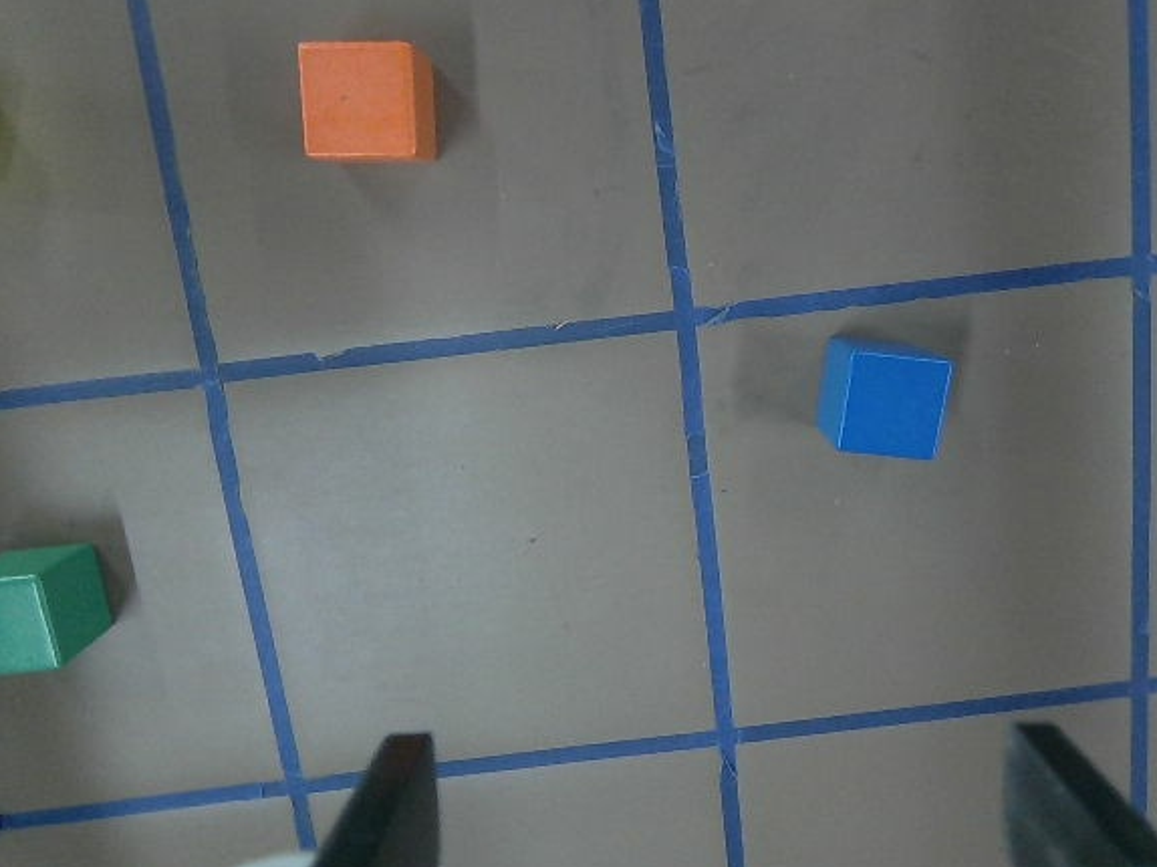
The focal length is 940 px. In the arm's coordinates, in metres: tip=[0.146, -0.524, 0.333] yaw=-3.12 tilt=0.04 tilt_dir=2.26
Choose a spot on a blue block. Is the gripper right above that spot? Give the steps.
Blue block: at (885, 392)
Going straight down, the gripper lands at: (654, 430)
Gap right in the image ≈ 0.110 m
Gap up in the image ≈ 0.024 m
Image right, in the arm's axes = (cos(yaw), sin(yaw)) = (cos(-3.12), sin(-3.12)) = (-1.000, -0.022)
Image up, in the arm's axes = (-sin(yaw), cos(yaw)) = (0.022, -1.000)
Move = gap right · image right + gap up · image up = 0.110 · (-1.000, -0.022) + 0.024 · (0.022, -1.000) = (-0.109, -0.026) m
Target = tip + move = (0.146, -0.524) + (-0.109, -0.026) = (0.037, -0.550) m
Length of the move = √((-0.109)² + (-0.026)²) = 0.112 m
Lined up (within 0.02 m)? 0.112 ≥ 0.02, so no
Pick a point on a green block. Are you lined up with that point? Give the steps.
Green block: at (51, 601)
Going straight down, the gripper lands at: (654, 430)
Gap right in the image ≈ -0.301 m
Gap up in the image ≈ -0.072 m
Image right, in the arm's axes = (cos(yaw), sin(yaw)) = (cos(-3.12), sin(-3.12)) = (-1.000, -0.022)
Image up, in the arm's axes = (-sin(yaw), cos(yaw)) = (0.022, -1.000)
Move = gap right · image right + gap up · image up = -0.301 · (-1.000, -0.022) + (-0.072) · (0.022, -1.000) = (0.299, 0.079) m
Target = tip + move = (0.146, -0.524) + (0.299, 0.079) = (0.445, -0.445) m
Length of the move = √(0.299² + 0.079²) = 0.309 m
Lined up (within 0.02 m)? 0.309 ≥ 0.02, so no
